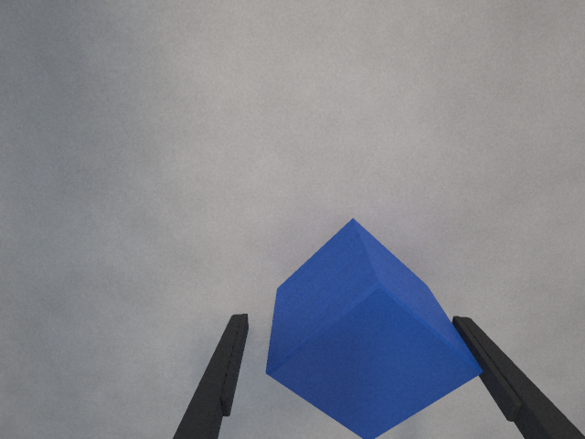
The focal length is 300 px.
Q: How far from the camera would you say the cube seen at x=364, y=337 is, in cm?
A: 8.3 cm.
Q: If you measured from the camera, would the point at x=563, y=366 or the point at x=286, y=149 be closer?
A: The point at x=286, y=149.
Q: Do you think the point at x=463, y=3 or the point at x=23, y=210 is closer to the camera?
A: The point at x=463, y=3.
